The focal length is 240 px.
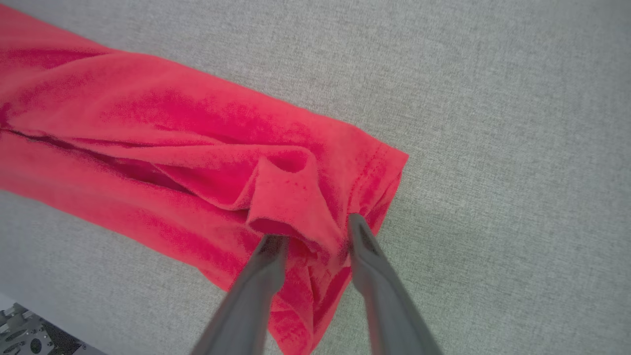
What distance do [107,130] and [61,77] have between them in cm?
4.8

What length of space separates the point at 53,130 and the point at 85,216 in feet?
0.176

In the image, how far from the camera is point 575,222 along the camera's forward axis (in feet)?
0.435

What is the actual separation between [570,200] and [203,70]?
239mm

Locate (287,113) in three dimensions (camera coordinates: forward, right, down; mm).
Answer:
(127, -14, -32)

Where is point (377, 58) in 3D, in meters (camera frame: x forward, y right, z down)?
(0.153, 0.040, -0.075)

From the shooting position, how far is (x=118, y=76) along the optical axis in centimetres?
13.5

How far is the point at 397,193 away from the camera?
142mm

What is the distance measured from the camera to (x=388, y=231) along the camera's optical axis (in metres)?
0.141

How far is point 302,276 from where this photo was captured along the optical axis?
0.118 metres

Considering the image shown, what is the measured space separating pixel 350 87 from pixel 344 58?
2.0 centimetres

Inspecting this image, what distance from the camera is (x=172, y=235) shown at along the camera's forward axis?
13.1cm

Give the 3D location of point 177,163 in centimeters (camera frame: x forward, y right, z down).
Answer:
(12.2, -7.0, -0.6)

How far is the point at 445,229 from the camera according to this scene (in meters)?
0.138

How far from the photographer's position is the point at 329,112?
0.150m

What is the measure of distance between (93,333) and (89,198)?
0.102 metres

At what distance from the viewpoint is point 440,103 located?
0.147 metres

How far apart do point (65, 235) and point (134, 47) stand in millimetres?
142
